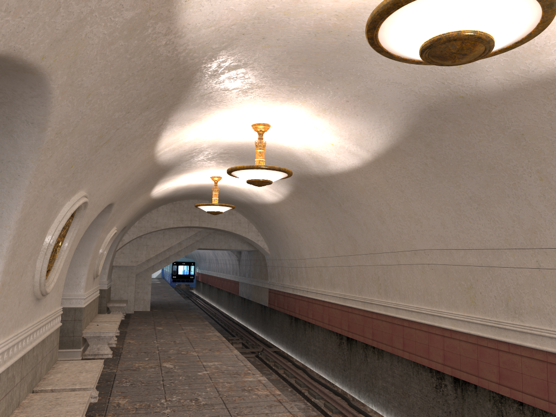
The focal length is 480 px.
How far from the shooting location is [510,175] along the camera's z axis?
5.39 meters

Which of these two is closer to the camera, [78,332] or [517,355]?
[517,355]

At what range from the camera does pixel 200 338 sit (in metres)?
12.0

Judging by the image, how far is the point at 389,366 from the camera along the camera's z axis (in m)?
9.16

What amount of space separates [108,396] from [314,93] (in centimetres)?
499

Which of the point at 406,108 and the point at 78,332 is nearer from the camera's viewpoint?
the point at 406,108

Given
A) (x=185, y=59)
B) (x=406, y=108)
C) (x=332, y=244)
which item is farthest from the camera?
(x=332, y=244)

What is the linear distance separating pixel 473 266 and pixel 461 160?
5.42ft

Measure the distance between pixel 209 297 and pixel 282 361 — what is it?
21402 millimetres

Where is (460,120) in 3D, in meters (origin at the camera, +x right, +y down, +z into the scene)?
(2.01, -0.98, 5.32)

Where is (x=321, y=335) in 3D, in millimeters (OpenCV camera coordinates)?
(1150, 3337, 12674)

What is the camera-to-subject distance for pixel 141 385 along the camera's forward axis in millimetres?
7365

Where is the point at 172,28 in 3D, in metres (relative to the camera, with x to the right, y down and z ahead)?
(-0.73, -1.25, 3.35)

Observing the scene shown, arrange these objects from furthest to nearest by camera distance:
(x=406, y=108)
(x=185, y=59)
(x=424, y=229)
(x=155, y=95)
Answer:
1. (x=424, y=229)
2. (x=406, y=108)
3. (x=155, y=95)
4. (x=185, y=59)

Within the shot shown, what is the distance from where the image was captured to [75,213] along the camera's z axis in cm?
559

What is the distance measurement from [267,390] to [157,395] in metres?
1.61

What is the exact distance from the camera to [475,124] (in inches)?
205

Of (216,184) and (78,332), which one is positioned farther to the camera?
(216,184)

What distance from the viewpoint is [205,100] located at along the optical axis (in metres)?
5.66

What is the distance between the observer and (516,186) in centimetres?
541

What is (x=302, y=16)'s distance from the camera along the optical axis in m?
4.02

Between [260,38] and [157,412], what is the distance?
4.64m

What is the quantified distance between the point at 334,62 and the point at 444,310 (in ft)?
14.3
